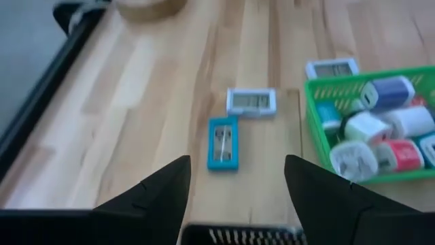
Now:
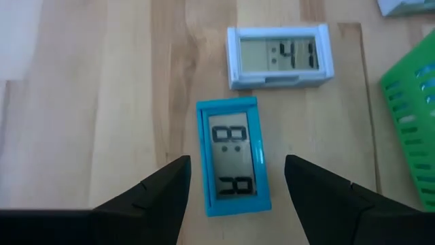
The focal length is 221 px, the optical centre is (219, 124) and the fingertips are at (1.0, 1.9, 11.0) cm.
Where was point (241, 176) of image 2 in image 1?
[226, 152]
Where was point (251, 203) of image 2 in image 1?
[229, 164]
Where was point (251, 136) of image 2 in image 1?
[232, 135]
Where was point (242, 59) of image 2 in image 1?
[233, 102]
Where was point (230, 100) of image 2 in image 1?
[225, 118]
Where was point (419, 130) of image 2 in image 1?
[321, 140]
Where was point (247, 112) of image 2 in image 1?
[232, 124]
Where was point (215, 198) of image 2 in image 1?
[212, 159]
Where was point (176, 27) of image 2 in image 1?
[205, 89]
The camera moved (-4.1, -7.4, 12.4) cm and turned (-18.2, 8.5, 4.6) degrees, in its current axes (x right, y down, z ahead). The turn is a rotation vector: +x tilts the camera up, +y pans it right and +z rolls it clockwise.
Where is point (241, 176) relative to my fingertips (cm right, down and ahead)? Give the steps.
Match in image 1: (226, 152)
Lens distortion: small
With the camera's turn undone = (226, 152) rotated by (18.2, -8.5, -4.6) degrees = (192, 82)
Disparity in y = 82 - 176 = -94 px
Pixels from centre = 82 - 124 = -42 px
Depth = (focal length * move down - pixels from centre * move ahead) / disparity = (221 * (-7.4) - (-42) * 12.4) / (-94) = (-1635.4 - (-520.8)) / (-94) = -1114.6 / (-94) = 11.9 cm
Right of the camera = (x - centre x) * depth / focal length = (241 - 219) * 11.9 / 221 = 1.2 cm
Down from the camera = (y - centre y) * depth / focal length = (176 - 124) * 11.9 / 221 = 2.8 cm
From the fingertips = (right, down, depth) - fingertips = (1.2, 2.8, 11.9) - (1.0, 1.9, 11.0) = (0.2, 0.9, 0.9) cm
Between the fingers? maybe
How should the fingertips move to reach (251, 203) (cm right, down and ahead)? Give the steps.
Match in image 1: (229, 164)
Lens distortion: small
With the camera's turn undone = (229, 164) rotated by (18.2, -8.5, -4.6) degrees = (196, 94)
Disparity in y = 94 - 203 = -109 px
Pixels from centre = 94 - 124 = -30 px
Depth = (focal length * move down - pixels from centre * move ahead) / disparity = (221 * (-7.4) - (-30) * 12.4) / (-109) = (-1635.4 - (-372)) / (-109) = -1263.4 / (-109) = 11.6 cm
Right of the camera = (x - centre x) * depth / focal length = (251 - 219) * 11.6 / 221 = 1.7 cm
Down from the camera = (y - centre y) * depth / focal length = (203 - 124) * 11.6 / 221 = 4.1 cm
From the fingertips = (right, down, depth) - fingertips = (1.7, 4.1, 11.6) - (1.0, 1.9, 11.0) = (0.7, 2.2, 0.6) cm
Between the fingers? no
